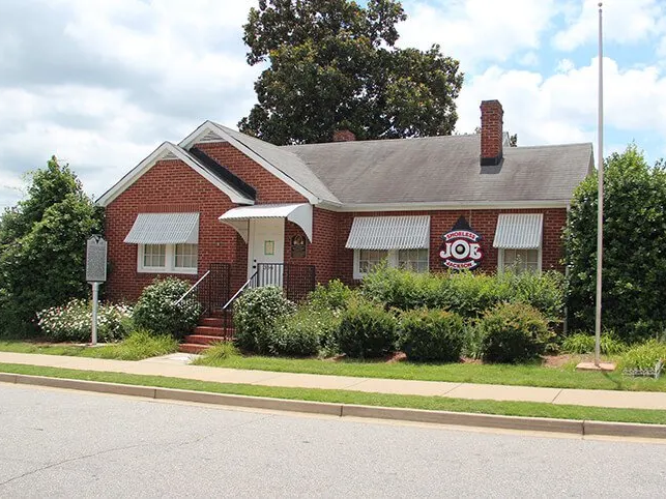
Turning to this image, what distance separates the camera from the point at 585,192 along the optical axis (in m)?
14.6

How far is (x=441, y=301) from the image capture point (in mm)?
14764

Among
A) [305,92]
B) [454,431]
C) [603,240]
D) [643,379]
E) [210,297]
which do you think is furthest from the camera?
[305,92]

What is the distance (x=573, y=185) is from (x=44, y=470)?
1355 centimetres

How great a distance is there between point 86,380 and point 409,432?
237 inches

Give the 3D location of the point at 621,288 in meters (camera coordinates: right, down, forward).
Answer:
(5.57, 0.75, 13.84)

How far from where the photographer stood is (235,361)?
44.4ft

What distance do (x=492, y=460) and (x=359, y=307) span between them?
710 centimetres

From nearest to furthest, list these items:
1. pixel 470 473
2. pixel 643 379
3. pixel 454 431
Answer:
pixel 470 473, pixel 454 431, pixel 643 379

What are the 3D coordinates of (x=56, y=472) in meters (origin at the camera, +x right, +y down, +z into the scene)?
(-2.46, 1.99, 6.35)

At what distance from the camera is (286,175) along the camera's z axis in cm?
1769

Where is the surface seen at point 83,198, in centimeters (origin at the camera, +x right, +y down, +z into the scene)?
(-681, -140, 1945)

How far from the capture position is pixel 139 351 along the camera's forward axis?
1471 centimetres

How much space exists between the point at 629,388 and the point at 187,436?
20.7 feet

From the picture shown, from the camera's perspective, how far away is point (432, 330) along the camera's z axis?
42.6ft

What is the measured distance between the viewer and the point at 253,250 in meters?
18.0

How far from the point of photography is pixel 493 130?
19.2 m

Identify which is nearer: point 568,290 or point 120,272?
point 568,290

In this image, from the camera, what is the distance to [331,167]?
2122cm

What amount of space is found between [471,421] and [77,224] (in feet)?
43.5

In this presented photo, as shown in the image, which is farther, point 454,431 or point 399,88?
point 399,88

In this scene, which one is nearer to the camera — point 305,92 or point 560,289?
point 560,289

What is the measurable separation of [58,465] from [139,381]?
493 centimetres
